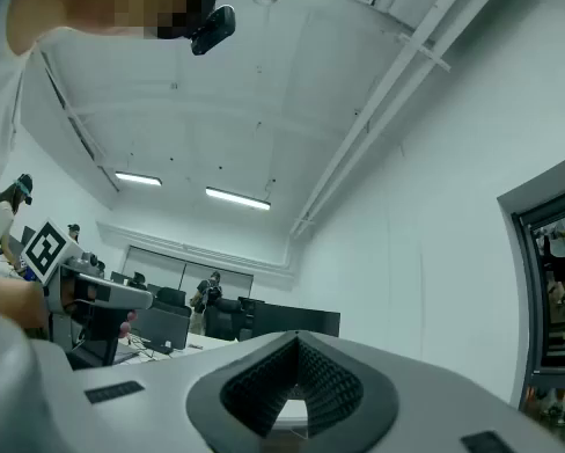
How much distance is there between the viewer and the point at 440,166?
36.83 inches

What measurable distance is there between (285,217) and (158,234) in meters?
3.184

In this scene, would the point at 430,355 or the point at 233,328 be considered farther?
the point at 233,328

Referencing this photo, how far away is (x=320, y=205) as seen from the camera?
2762mm

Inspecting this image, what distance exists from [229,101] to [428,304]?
291.6 cm

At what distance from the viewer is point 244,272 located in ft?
13.567

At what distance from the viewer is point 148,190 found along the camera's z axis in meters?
4.194

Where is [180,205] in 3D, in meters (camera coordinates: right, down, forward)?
(-2.604, -0.573, 4.226)

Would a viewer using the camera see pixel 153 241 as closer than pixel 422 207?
No

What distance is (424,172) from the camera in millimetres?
1089

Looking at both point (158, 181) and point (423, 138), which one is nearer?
point (423, 138)

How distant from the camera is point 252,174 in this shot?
3.321 m

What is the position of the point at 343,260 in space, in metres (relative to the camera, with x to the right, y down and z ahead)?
(0.767, 0.416, 2.099)

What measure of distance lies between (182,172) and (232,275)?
2.592 m

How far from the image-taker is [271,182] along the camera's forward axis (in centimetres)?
343.7

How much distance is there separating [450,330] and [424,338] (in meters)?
0.192

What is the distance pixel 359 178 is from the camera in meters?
2.204

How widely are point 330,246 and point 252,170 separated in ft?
6.414

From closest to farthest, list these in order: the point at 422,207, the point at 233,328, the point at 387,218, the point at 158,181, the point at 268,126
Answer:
the point at 422,207
the point at 387,218
the point at 233,328
the point at 268,126
the point at 158,181

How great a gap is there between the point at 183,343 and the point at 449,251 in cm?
179.5

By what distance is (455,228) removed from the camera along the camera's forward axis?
0.742m

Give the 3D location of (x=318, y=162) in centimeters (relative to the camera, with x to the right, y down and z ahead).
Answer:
(57.3, -103.8, 275.8)

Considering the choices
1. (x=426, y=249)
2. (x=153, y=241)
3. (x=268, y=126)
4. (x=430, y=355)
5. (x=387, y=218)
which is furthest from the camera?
(x=153, y=241)
